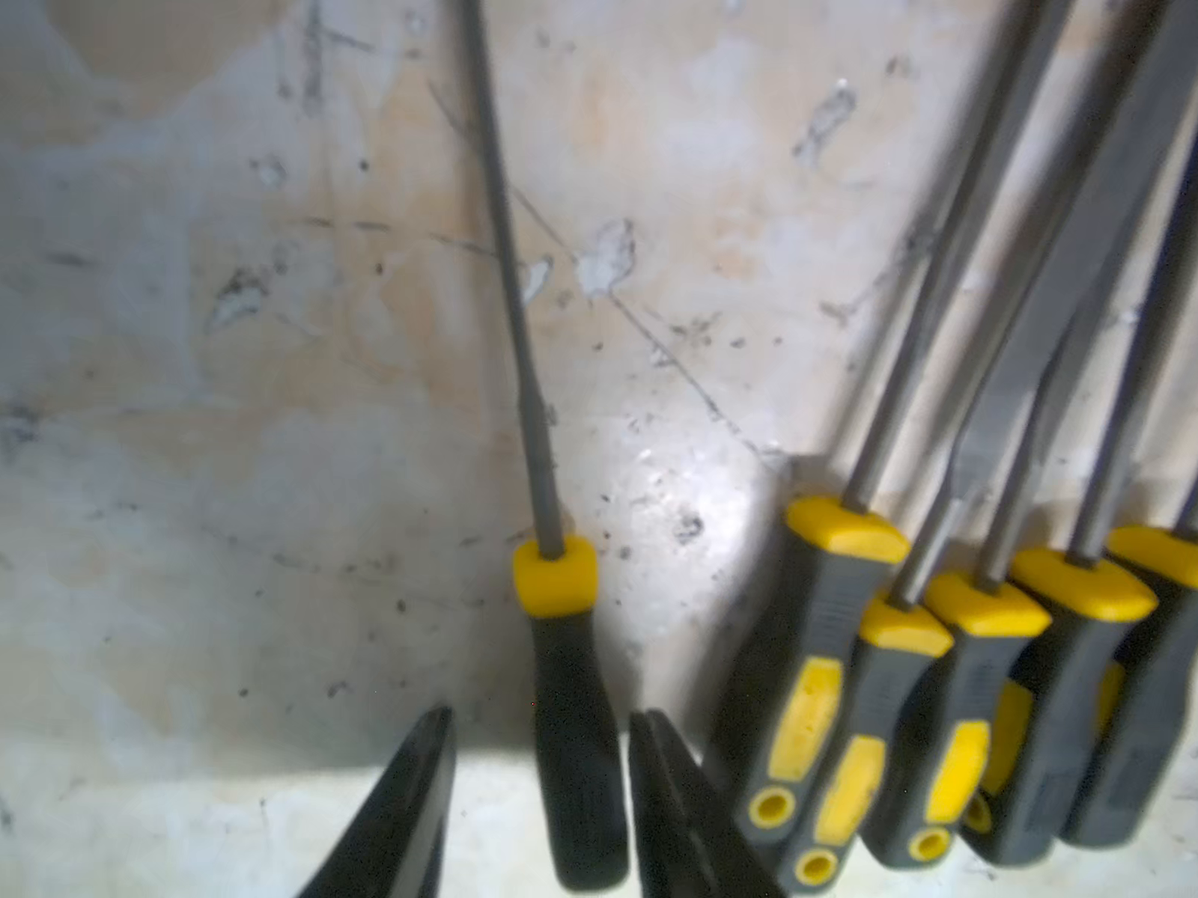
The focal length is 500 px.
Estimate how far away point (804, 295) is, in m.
0.074
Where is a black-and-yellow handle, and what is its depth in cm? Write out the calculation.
Position in the image: (944, 731)
Edge pixels: (876, 858), (993, 594)
Apparent span = √((993 - 876)² + (858 - 594)²) = 289 px
Actual span ≈ 5.2 cm
Depth = focal length · actual span / apparent span = 500 · 5.2 / 289 = 9.0 cm
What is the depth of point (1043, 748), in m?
0.087
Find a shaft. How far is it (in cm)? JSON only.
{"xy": [530, 397], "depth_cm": 7.5}
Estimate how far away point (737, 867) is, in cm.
6.2
